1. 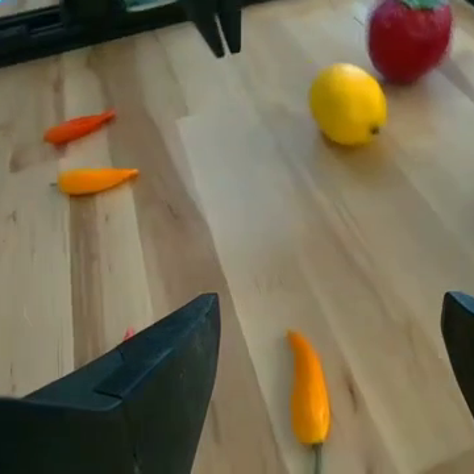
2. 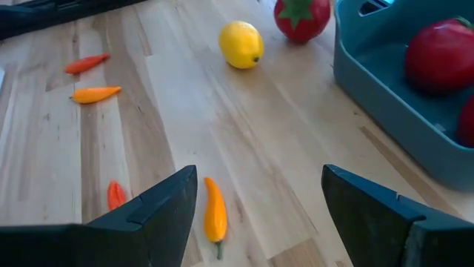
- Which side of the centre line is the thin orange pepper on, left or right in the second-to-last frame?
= right
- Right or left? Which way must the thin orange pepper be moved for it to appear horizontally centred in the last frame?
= right
